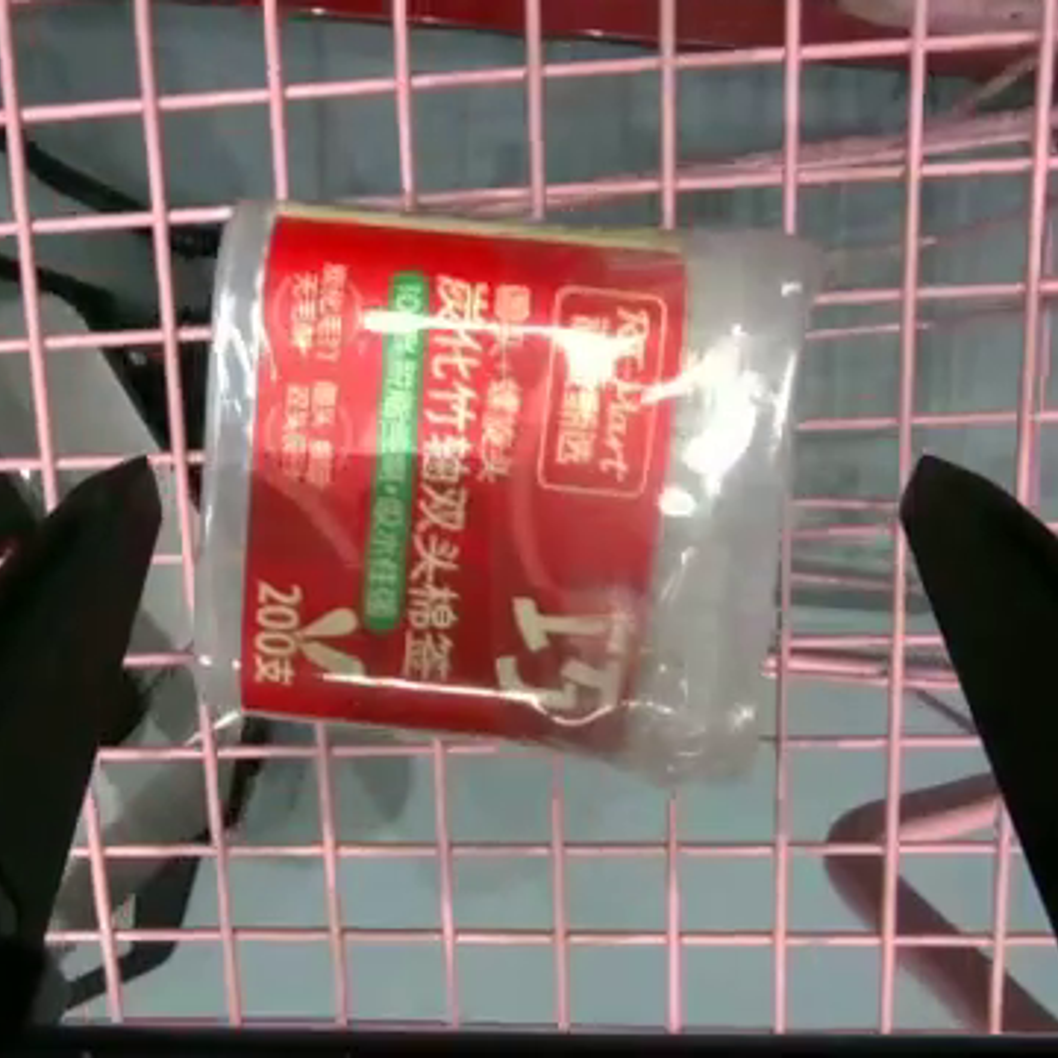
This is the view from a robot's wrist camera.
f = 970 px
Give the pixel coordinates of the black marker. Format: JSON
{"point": null}
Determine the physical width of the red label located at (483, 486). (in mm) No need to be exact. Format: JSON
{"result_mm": 59}
